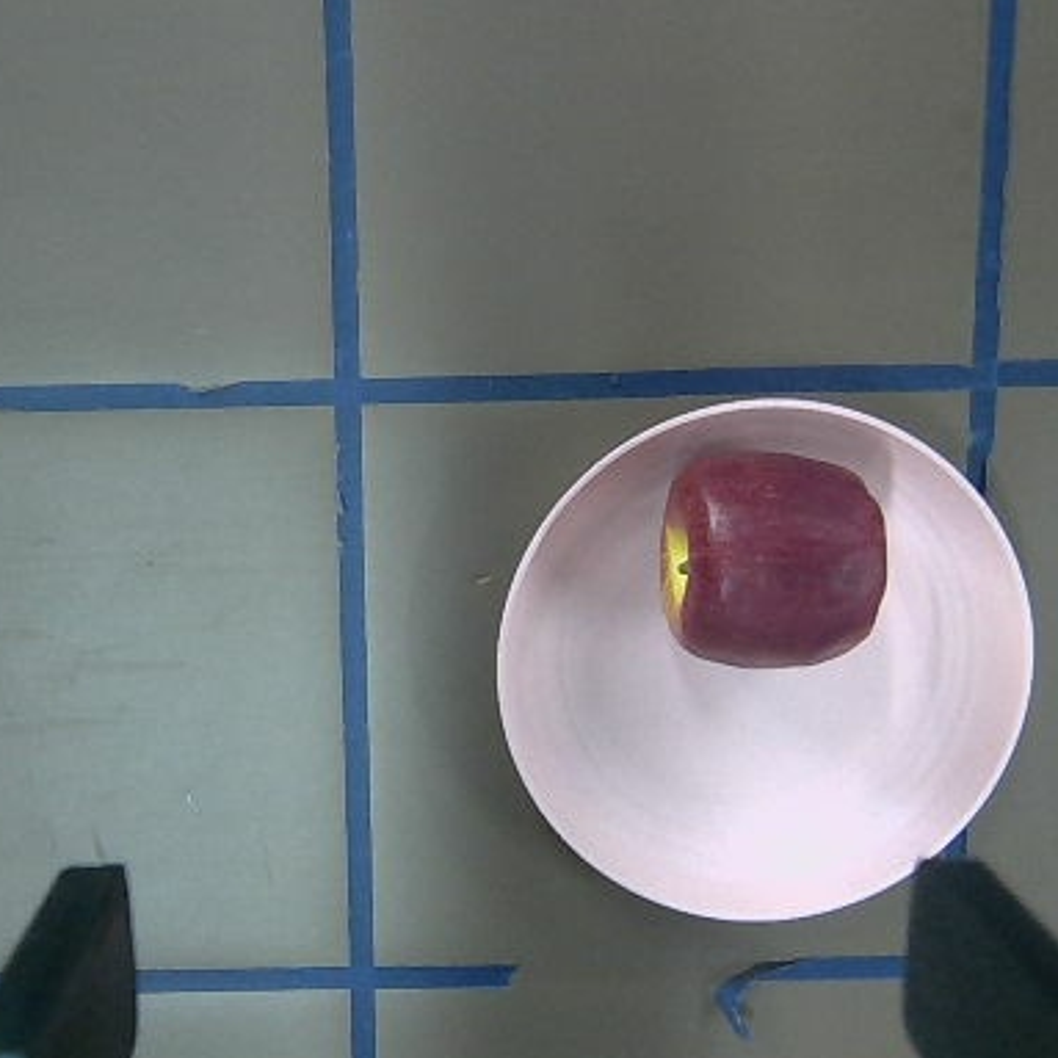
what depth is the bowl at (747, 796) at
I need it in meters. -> 0.503 m
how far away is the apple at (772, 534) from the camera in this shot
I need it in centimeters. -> 41.6 cm
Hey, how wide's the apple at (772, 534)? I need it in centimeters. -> 7.5 cm
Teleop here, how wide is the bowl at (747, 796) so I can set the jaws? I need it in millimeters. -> 195 mm
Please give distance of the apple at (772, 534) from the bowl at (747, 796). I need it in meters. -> 0.132 m
